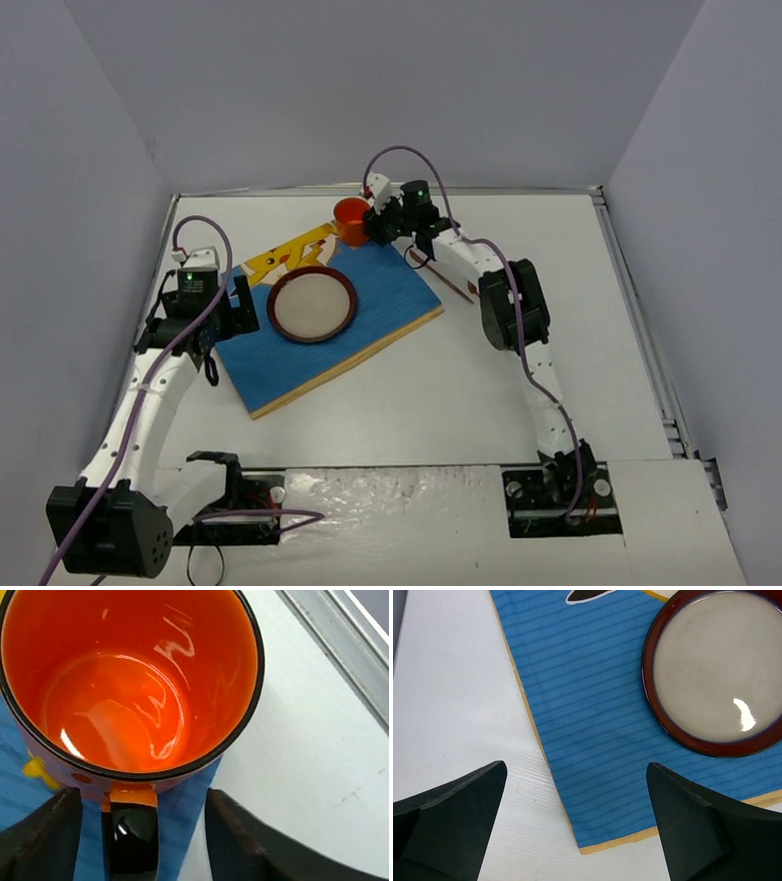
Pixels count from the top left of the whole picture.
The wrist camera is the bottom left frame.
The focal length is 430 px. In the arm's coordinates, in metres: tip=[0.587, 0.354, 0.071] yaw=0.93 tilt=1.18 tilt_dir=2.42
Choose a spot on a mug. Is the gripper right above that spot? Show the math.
Mug: at (128, 652)
Where the gripper would land: (140, 796)
Offset right in the picture ≈ -0.002 m
Offset up in the picture ≈ 0.065 m
Picture right, in the arm's axes = (cos(yaw), sin(yaw)) = (cos(0.93), sin(0.93)) = (0.598, 0.802)
Picture up, in the arm's axes = (-sin(yaw), cos(yaw)) = (-0.802, 0.598)
Move = offset right · picture right + offset up · picture up = -0.002 · (0.598, 0.802) + 0.065 · (-0.802, 0.598) = (-0.053, 0.037) m
Goal = tip + move = (0.587, 0.354) + (-0.053, 0.037) = (0.534, 0.391) m
Distance to move = √((-0.053)² + 0.037²) = 0.065 m
Lined up (within 0.02 m)? 0.065 ≥ 0.02, so no
